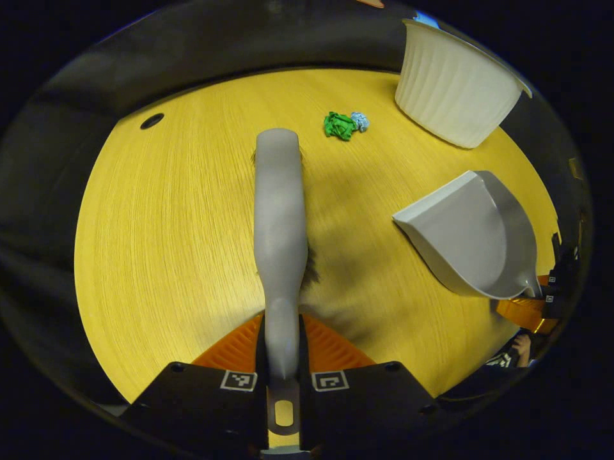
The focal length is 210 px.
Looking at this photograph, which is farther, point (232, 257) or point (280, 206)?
point (232, 257)

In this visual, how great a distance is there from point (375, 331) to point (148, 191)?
283 mm

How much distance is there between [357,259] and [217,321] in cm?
13.2

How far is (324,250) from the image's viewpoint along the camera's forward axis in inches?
6.68

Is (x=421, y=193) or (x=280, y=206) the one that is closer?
(x=280, y=206)

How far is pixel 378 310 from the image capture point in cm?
15.2

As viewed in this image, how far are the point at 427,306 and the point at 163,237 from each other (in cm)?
26.2

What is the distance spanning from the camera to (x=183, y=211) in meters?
0.17

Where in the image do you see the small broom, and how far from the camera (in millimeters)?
(278, 211), 121 millimeters

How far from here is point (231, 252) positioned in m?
0.16

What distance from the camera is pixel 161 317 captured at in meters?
0.13

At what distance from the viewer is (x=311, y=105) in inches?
9.68

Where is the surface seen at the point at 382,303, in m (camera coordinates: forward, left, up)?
(0.155, -0.066, -0.070)

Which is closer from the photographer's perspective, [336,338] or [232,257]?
[336,338]

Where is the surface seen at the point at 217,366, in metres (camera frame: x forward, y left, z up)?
(0.069, 0.040, -0.074)

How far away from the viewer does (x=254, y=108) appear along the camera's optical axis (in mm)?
237

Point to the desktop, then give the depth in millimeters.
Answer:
[163,223], 167 millimeters

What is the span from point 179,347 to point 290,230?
0.510 feet

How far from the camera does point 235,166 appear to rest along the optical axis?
0.20 meters

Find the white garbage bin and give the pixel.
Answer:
(451, 89)
